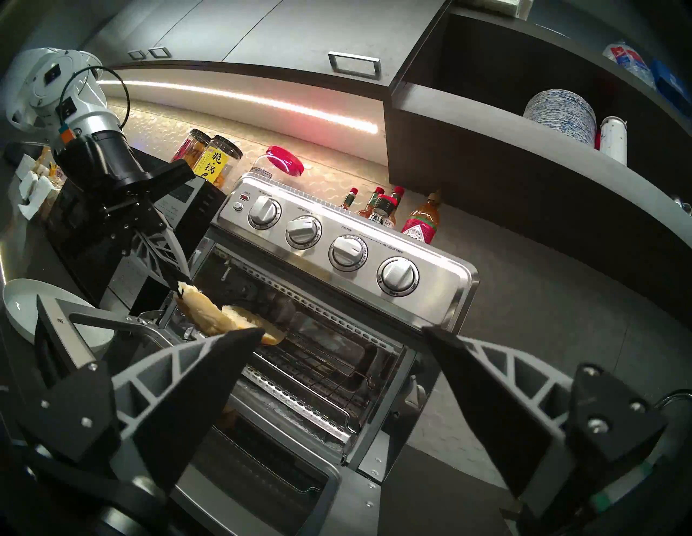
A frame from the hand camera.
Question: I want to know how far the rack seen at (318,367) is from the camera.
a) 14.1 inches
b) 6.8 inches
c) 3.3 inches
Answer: a

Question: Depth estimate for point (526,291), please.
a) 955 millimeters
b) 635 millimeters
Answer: b

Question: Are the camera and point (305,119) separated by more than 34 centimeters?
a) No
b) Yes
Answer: b

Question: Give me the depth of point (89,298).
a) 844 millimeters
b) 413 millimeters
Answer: b

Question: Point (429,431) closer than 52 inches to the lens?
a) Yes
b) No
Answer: a

